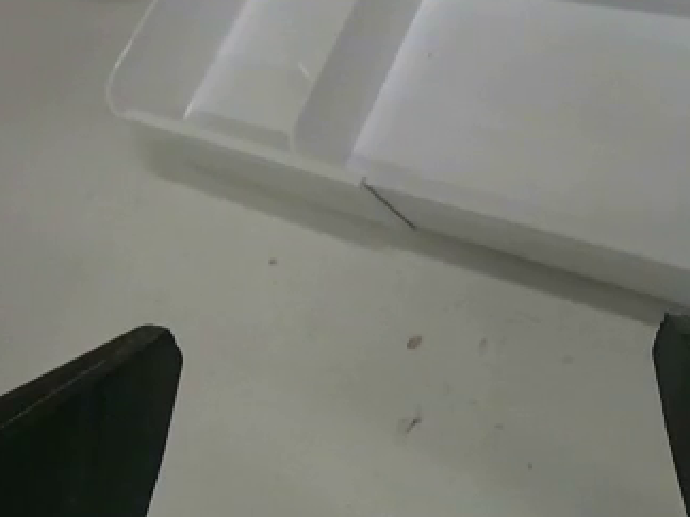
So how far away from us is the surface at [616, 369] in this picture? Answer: 0.247 m
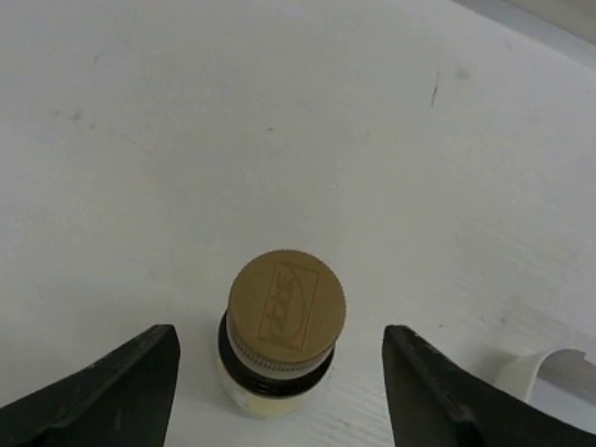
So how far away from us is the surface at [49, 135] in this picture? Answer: 0.306 m
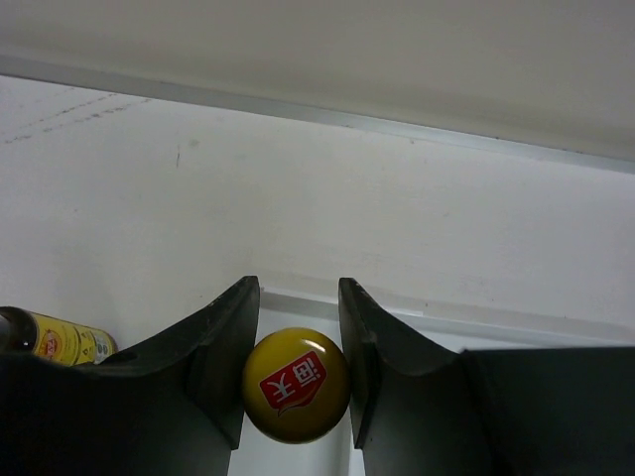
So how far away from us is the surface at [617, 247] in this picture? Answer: 0.360 m
